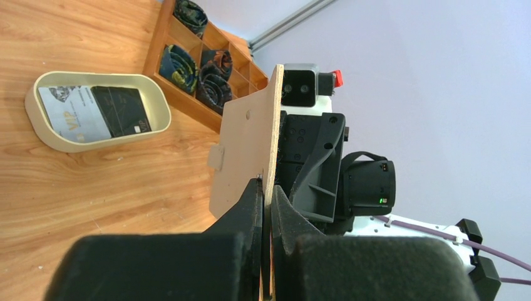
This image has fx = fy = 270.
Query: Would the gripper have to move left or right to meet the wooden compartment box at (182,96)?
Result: Left
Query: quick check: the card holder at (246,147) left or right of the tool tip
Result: Left
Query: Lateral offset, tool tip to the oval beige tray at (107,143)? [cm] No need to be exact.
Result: 23 cm left
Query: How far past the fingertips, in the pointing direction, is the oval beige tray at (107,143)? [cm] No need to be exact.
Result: 17 cm
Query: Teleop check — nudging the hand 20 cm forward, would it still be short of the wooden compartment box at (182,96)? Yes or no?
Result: Yes
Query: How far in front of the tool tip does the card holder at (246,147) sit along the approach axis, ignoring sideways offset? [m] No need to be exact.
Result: 0.03 m
